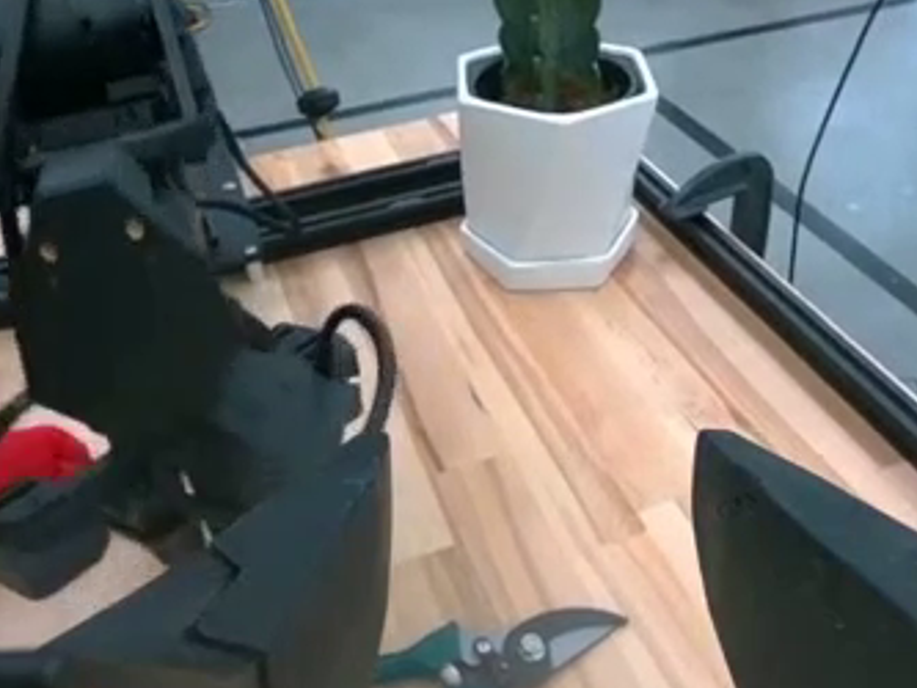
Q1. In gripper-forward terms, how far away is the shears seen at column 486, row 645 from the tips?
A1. 0.236 m

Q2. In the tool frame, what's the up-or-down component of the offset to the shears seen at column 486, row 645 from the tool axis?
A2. 0.232 m down

